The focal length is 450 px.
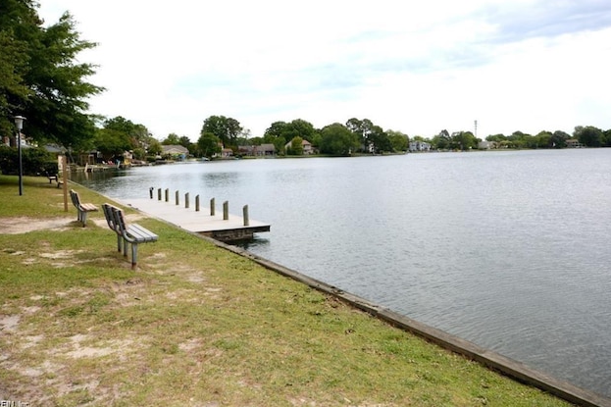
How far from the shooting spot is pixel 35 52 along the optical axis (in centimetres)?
2355

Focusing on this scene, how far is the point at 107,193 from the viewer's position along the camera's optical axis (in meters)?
34.8

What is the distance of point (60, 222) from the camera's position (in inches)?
534

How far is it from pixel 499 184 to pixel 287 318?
38.2 m

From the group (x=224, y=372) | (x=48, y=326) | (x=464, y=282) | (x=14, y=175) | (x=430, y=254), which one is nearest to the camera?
(x=224, y=372)

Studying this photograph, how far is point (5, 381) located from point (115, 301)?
2322 mm

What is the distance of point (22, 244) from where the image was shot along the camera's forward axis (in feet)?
31.7

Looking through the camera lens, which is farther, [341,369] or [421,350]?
[421,350]

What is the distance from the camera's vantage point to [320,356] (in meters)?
4.89

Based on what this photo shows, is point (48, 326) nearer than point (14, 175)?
Yes

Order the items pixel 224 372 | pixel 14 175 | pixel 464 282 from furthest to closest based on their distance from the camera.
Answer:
1. pixel 14 175
2. pixel 464 282
3. pixel 224 372

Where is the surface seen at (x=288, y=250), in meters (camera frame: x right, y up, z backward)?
(-0.59, -1.66, -15.83)

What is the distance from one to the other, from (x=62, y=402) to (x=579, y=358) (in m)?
7.57

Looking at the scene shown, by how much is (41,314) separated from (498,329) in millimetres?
7726

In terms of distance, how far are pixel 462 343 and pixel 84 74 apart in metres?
26.6

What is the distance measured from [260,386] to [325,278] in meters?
8.22

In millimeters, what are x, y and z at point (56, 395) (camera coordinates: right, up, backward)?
(-2085, -1609, -3784)

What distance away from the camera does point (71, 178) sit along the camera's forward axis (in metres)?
55.0

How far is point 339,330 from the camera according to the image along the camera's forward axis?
19.2ft

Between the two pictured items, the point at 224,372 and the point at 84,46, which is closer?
the point at 224,372

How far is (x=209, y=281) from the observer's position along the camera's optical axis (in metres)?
7.81

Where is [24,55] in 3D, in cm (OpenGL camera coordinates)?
(-1197, 630, -1916)

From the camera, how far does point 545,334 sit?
841 centimetres
